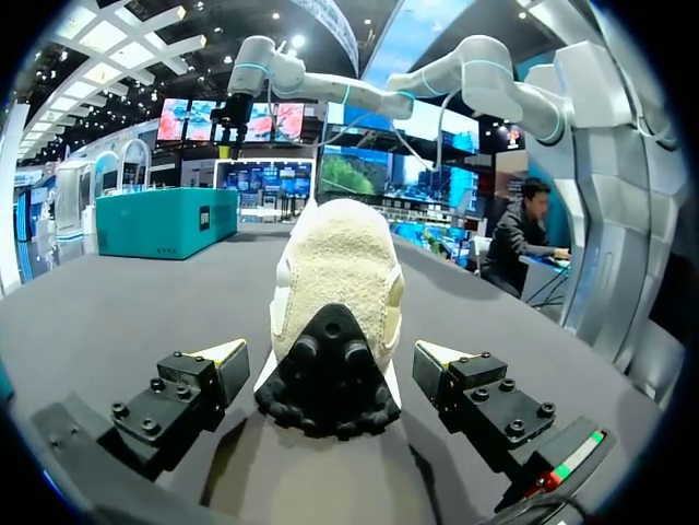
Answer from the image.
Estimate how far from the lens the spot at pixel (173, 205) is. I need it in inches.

The depth of the spot at pixel (173, 205) is 13.3 in.

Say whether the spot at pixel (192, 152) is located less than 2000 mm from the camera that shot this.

nope

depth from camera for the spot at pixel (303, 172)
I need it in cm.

The estimated depth of the spot at pixel (303, 172) from the camera is 512.2 cm.

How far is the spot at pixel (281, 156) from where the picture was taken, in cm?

The camera sees the spot at pixel (281, 156) at a depth of 491.2 cm.

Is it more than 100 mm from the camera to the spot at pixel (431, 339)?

yep

